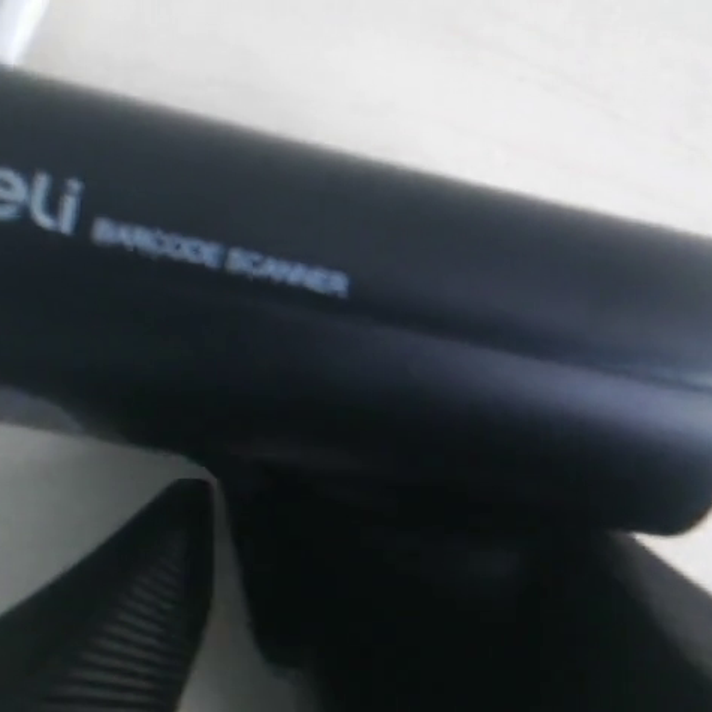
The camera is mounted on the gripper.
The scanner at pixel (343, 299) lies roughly 55 millimetres from the fingertips.
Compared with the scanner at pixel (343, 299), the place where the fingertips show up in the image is lower.
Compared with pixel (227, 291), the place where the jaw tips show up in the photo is lower.
